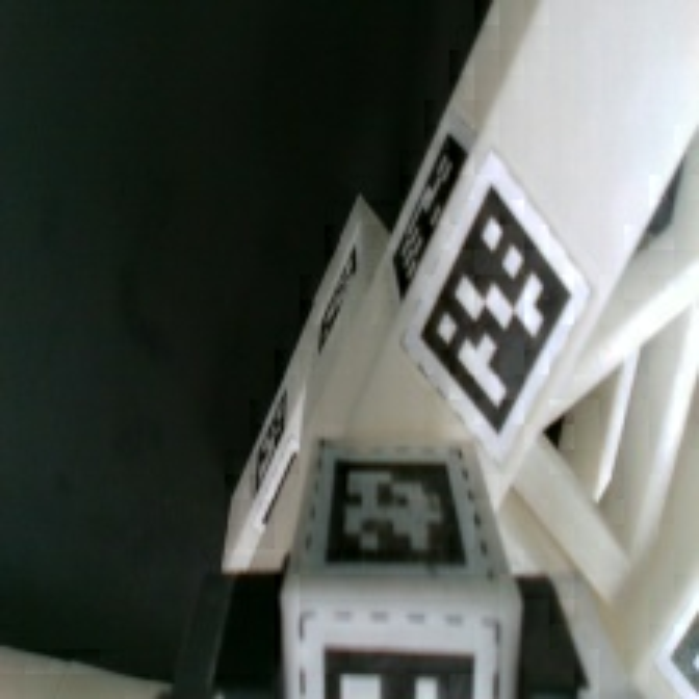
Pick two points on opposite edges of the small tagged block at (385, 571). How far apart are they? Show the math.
Physical size ≈ 3.0 cm
Opposite edges: (288, 571), (507, 571)
Size in the image = 507 − 288 = 219 px
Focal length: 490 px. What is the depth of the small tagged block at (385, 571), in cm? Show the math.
Distance = focal length × physical size / size in the image = 490 × 3.0 / 219 = 6.7 cm
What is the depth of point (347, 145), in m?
0.181
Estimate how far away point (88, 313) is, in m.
0.193
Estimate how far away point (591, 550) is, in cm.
11.4
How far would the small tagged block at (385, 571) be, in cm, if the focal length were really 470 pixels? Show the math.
Distance = focal length × physical size / size in the image = 470 × 3.0 / 219 = 6.4 cm
